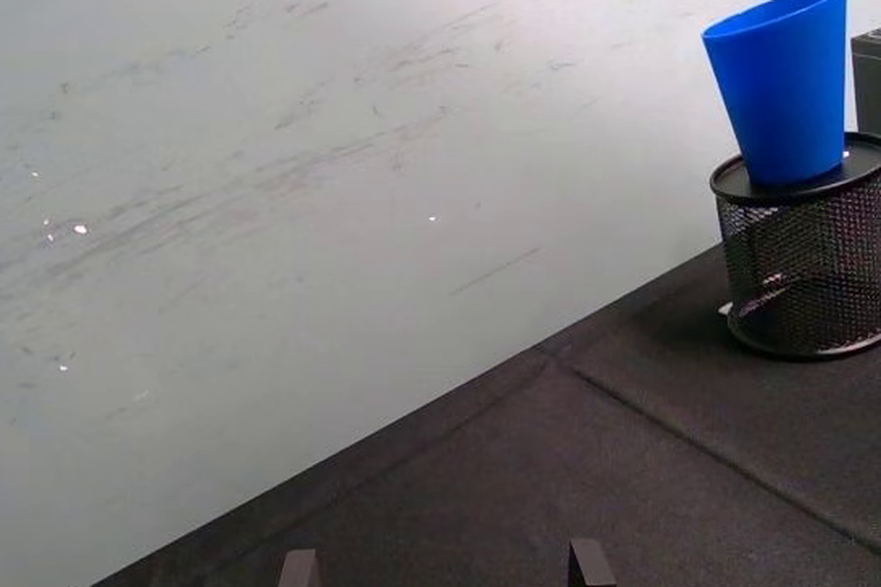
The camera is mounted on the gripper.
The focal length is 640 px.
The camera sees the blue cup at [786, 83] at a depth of 29.9 cm.
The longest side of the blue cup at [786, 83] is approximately 9.8 cm.
